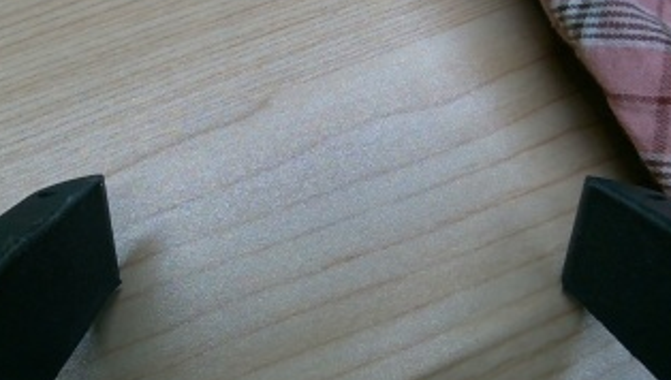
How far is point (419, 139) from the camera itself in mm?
112

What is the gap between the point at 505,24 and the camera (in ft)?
0.420

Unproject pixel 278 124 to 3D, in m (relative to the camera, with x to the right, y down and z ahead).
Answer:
(-0.014, -0.016, 0.111)

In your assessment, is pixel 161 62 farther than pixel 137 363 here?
Yes

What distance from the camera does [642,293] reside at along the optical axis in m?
0.071

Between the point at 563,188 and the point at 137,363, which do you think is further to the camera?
the point at 563,188

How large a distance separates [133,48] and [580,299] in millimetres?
119

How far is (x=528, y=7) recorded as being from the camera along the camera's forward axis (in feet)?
0.430

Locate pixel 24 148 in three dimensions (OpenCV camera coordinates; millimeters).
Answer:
(-74, -10, 104)

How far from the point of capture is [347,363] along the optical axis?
90 millimetres

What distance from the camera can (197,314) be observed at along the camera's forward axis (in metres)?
0.092

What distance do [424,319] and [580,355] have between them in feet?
0.100

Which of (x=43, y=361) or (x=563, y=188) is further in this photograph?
(x=563, y=188)

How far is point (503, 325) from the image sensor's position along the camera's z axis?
9.5cm

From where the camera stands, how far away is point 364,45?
122 mm

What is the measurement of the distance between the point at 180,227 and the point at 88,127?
3.6 cm

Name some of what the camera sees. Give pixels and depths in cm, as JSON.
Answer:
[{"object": "plaid cloth", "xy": [650, 52], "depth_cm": 9.4}]

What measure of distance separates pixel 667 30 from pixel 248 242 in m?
0.095
